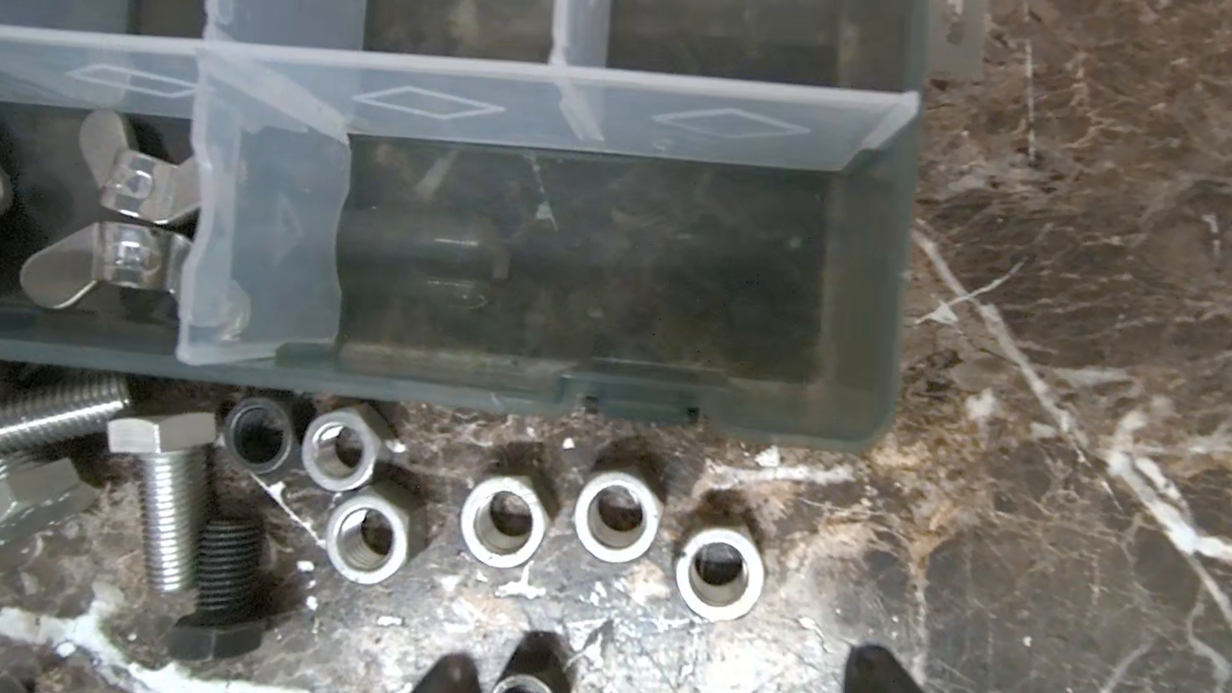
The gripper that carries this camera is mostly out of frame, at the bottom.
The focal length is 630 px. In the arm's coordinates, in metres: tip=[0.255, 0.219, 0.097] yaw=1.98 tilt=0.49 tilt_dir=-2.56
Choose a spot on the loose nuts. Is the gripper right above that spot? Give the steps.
Loose nuts: at (613, 515)
Spot straight below the gripper: (685, 519)
Error right in the picture ≈ -0.022 m
Error up in the picture ≈ 0.001 m
Picture right, in the arm's axes = (cos(yaw), sin(yaw)) = (cos(1.98), sin(1.98)) = (-0.398, 0.917)
Picture up, in the arm's axes = (-sin(yaw), cos(yaw)) = (-0.917, -0.398)
Move = error right * picture right + error up * picture up = -0.022 * (-0.398, 0.917) + 0.001 * (-0.917, -0.398) = (0.008, -0.021) m
Goal = tip + move = (0.255, 0.219) + (0.008, -0.021) = (0.263, 0.198) m
Distance to move = sqrt(0.008^2 + (-0.021)^2) = 0.022 m
Lined up (within 0.02 m)? 0.022 >= 0.02, so no
